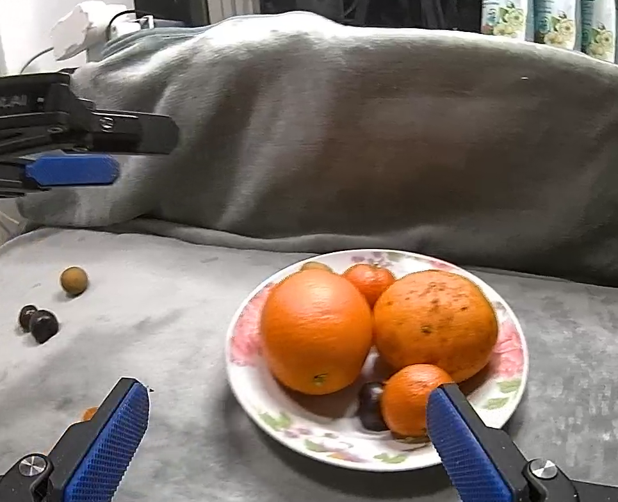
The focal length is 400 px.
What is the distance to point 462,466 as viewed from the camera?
86 mm

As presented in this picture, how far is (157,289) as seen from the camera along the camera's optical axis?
1.054 ft

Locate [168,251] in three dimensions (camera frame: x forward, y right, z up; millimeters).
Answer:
(374, -139, 0)

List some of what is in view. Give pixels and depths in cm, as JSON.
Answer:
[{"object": "floral plate", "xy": [506, 381], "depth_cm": 18.8}, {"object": "yellow-brown longan", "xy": [74, 280], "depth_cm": 31.6}, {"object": "blanket-covered backrest", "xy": [410, 132], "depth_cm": 29.0}]

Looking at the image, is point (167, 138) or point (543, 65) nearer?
point (167, 138)

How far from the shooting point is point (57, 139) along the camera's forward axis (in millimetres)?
117

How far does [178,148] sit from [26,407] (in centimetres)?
25.6

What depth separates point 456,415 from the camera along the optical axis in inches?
3.78

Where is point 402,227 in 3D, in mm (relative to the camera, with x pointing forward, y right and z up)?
(344, 83, 21)

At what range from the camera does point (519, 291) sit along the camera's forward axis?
0.958 feet

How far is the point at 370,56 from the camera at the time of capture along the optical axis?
0.886 feet

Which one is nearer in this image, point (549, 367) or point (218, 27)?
point (549, 367)

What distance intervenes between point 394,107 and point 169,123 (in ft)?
0.60

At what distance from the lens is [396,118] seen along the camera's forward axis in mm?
287

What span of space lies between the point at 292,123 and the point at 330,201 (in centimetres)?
7.5

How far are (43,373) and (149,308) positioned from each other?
0.10 meters

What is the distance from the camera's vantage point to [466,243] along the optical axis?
0.33 meters

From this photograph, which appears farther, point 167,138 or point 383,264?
point 383,264
